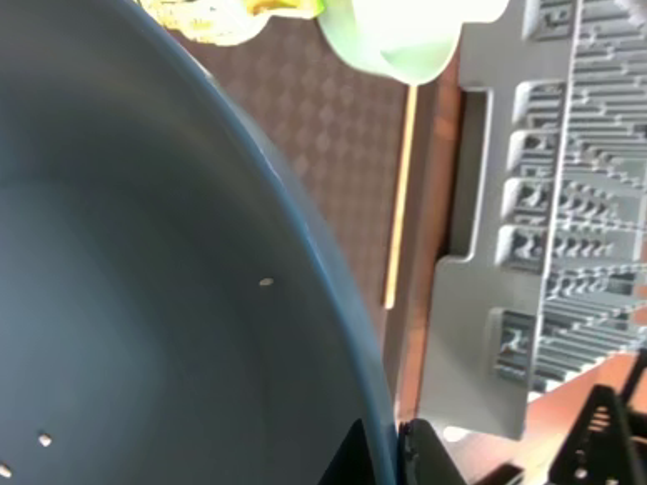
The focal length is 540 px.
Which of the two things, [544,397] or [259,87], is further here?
[544,397]

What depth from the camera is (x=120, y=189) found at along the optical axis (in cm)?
12.7

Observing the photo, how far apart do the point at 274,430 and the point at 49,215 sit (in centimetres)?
7.4

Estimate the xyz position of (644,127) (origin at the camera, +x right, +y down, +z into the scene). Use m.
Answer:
(0.454, -0.164, 0.722)

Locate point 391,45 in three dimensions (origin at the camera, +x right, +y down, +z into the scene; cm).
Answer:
(4.5, -12.9, 35.5)

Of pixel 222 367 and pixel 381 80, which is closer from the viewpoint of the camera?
pixel 222 367

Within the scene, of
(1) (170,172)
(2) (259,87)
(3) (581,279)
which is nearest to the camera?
(1) (170,172)

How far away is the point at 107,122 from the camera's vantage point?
0.391ft

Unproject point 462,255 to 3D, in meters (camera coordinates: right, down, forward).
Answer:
(0.123, 0.012, 0.469)

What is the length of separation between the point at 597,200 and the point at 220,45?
60.6cm

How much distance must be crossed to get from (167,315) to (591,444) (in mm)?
338

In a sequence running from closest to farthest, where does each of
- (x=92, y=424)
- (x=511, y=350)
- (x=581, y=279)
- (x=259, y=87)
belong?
(x=92, y=424), (x=259, y=87), (x=511, y=350), (x=581, y=279)

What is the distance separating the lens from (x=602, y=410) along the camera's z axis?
1.167 ft

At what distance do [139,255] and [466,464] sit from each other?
0.549 meters

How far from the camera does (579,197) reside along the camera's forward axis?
67.6 cm

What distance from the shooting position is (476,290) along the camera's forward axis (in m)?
0.455

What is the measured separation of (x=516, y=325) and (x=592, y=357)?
0.256 meters

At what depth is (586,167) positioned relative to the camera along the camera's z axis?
0.674m

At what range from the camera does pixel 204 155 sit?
0.112 metres

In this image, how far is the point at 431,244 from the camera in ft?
1.558

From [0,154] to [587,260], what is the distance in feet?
2.438

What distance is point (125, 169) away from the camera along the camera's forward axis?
0.407 feet

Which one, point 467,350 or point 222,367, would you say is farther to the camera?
point 467,350
